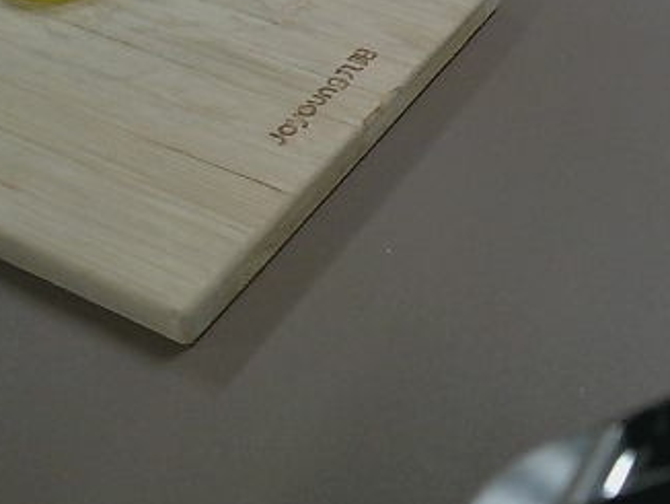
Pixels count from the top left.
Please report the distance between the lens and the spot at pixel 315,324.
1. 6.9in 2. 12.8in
2.
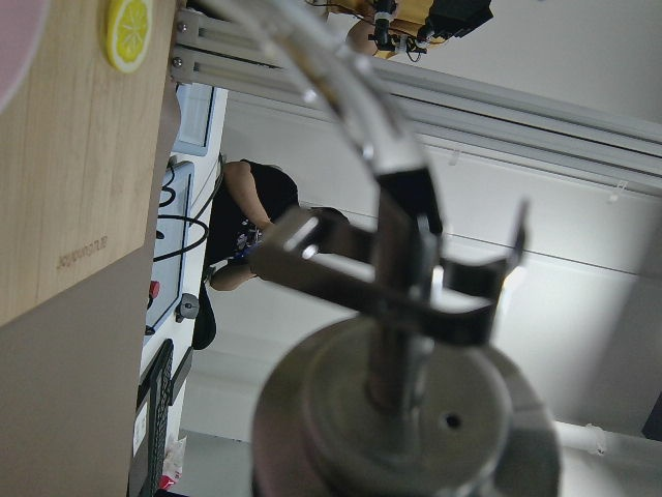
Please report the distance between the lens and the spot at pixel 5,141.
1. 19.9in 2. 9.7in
2.
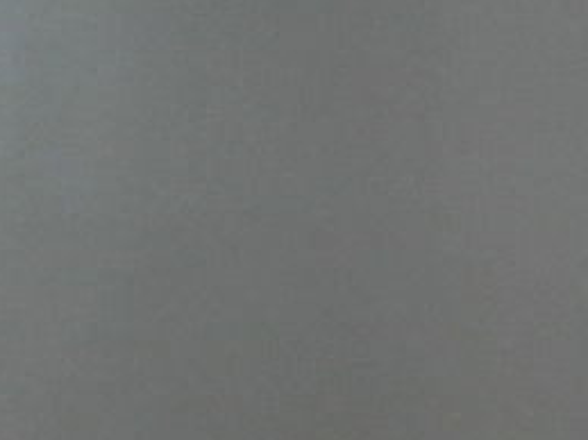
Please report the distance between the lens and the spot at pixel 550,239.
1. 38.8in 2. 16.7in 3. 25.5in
2.
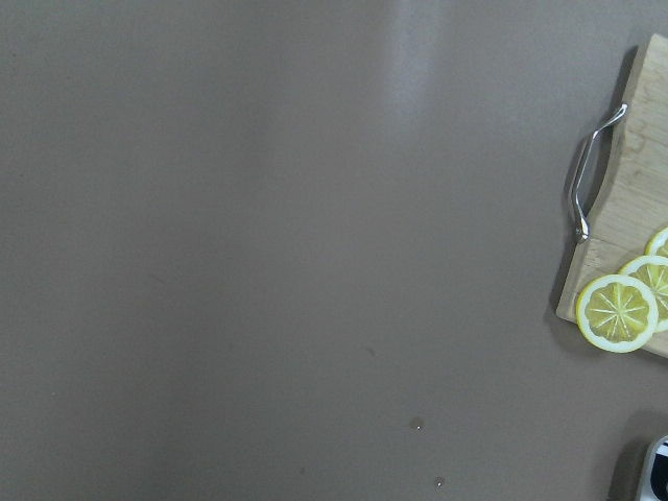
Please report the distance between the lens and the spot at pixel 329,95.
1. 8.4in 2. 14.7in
2.
